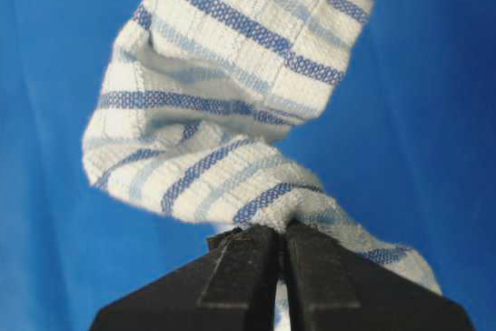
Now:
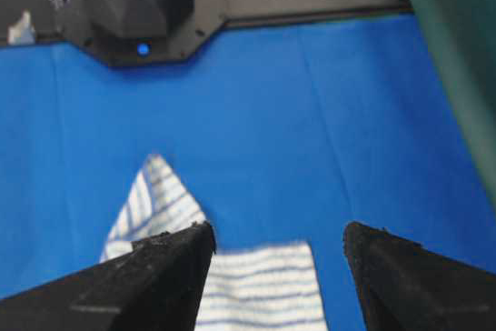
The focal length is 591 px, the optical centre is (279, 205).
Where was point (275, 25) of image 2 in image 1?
out of view
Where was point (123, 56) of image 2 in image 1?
out of view
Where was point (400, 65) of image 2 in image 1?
out of view
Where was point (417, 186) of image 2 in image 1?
[468, 58]
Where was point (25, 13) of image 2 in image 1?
out of view
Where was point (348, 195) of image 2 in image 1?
[380, 74]
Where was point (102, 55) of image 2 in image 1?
out of view
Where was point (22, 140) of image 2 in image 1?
out of view
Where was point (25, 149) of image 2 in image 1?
out of view
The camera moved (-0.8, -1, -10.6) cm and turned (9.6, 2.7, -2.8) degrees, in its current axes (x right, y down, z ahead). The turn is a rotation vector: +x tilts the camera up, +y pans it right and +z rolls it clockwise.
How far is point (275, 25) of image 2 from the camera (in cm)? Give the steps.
Match in image 1: out of view, so can't triangulate
Depth by eye ~ 62.6 cm
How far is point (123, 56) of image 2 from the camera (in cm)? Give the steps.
Match in image 1: out of view, so can't triangulate
Depth by eye ~ 58.0 cm
